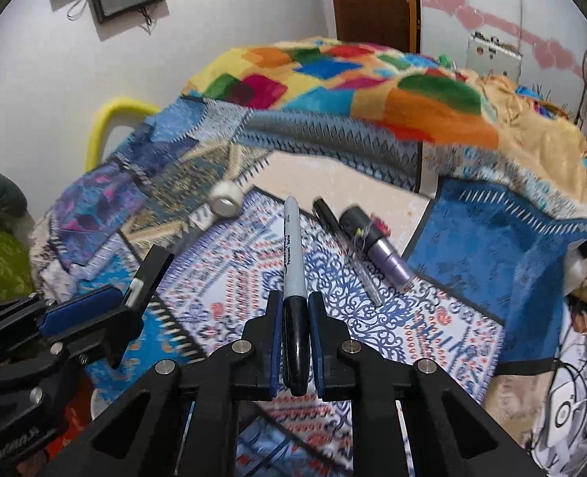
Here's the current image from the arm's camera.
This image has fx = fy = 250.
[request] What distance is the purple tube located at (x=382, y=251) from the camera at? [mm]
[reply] ~195 mm.
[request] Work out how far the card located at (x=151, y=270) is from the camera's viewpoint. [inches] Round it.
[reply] ~4 in.
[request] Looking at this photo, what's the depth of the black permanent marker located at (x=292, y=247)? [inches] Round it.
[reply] ~6 in.
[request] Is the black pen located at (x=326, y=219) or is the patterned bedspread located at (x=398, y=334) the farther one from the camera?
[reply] The black pen.
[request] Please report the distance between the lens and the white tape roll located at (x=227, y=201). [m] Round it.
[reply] ~0.25 m.
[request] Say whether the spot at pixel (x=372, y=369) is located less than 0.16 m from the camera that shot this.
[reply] Yes.
